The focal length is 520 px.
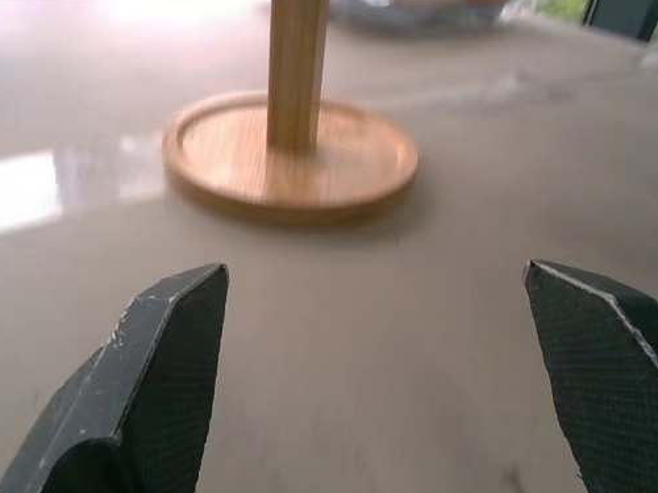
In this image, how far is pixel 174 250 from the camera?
0.208 m

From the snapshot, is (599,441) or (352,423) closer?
(599,441)

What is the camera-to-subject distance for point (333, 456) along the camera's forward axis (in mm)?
139

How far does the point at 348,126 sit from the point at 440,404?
0.189 meters

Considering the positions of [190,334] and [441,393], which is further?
[441,393]

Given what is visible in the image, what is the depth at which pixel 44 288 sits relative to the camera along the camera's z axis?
18.1 cm

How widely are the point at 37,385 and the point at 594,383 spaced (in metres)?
0.142

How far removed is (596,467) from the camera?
0.077 m

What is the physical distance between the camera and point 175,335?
7.3 centimetres

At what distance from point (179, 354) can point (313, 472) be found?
3.01 inches

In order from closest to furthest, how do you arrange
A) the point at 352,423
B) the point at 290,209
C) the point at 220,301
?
1. the point at 220,301
2. the point at 352,423
3. the point at 290,209

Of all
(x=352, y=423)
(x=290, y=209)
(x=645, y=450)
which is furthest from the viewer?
(x=290, y=209)

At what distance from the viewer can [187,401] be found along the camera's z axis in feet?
0.251

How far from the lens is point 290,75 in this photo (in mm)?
236

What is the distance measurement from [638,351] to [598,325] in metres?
0.010

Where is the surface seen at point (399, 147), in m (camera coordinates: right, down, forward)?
(0.039, -0.054, 0.286)

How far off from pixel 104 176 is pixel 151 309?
201mm

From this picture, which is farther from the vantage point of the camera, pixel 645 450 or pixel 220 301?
pixel 220 301

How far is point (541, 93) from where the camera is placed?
0.457 m

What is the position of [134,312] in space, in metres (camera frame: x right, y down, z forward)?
(-0.027, 0.009, 0.073)

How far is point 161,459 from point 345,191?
0.187m

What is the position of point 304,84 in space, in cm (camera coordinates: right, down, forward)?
(-1.1, -7.5, 24.0)

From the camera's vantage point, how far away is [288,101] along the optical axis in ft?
0.802
